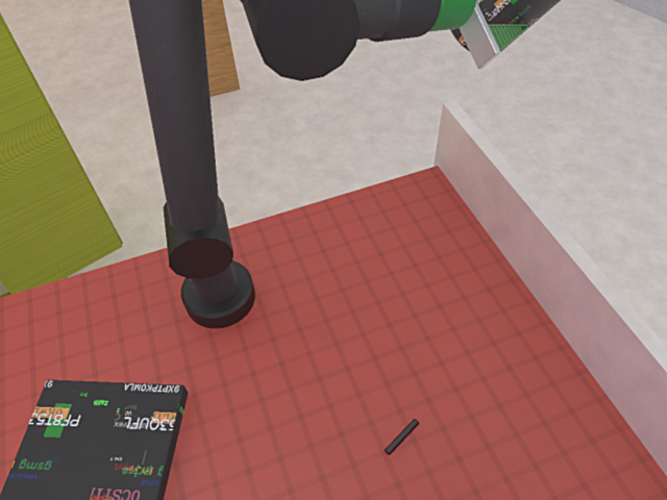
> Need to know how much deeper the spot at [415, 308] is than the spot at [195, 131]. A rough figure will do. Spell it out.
Twenty-three centimetres
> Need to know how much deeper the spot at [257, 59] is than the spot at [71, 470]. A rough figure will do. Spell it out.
One hundred seventy-four centimetres
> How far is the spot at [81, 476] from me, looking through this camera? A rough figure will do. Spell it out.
Sixty centimetres
